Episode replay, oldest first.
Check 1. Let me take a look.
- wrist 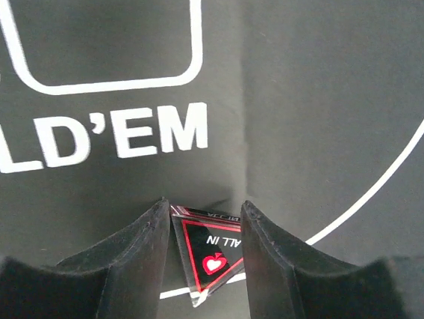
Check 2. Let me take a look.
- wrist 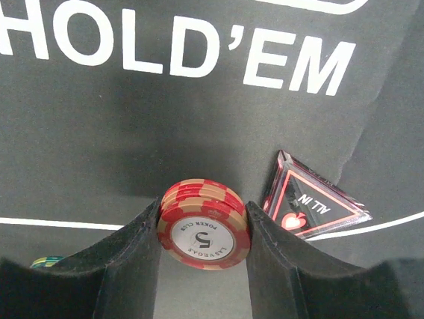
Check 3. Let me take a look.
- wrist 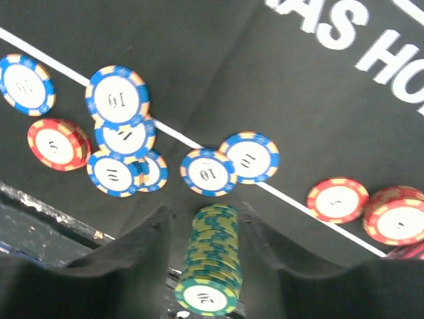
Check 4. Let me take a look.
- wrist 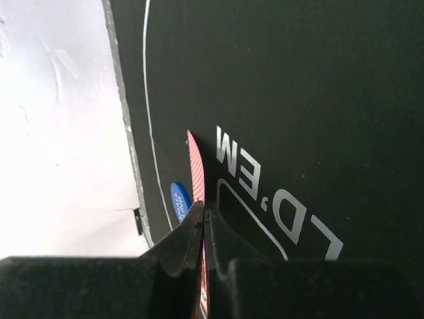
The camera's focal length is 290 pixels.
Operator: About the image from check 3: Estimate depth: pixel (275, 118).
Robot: around 18.1 cm
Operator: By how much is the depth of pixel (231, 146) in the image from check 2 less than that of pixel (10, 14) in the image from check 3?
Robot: 3.0 cm
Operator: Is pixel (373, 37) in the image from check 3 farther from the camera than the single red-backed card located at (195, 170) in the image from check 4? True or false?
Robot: false
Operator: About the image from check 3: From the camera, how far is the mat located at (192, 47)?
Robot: around 16.6 cm
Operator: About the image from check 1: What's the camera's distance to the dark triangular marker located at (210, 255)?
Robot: around 16.8 cm
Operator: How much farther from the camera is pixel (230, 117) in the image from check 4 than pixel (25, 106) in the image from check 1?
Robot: 3.1 cm
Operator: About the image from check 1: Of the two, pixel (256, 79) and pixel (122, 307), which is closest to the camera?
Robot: pixel (122, 307)
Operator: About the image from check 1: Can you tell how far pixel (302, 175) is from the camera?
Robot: around 17.0 cm
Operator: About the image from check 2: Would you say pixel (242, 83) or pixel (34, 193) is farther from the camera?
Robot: pixel (34, 193)
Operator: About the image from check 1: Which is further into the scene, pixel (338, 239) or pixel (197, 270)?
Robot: pixel (338, 239)
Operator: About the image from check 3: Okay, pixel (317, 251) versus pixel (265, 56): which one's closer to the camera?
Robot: pixel (265, 56)
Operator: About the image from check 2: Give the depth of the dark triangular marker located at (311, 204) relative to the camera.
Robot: around 15.8 cm
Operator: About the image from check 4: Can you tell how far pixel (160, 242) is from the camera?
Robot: around 9.1 cm
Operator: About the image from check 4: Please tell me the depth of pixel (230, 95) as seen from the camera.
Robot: around 14.1 cm
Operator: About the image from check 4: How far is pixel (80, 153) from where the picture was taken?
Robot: around 53.6 cm
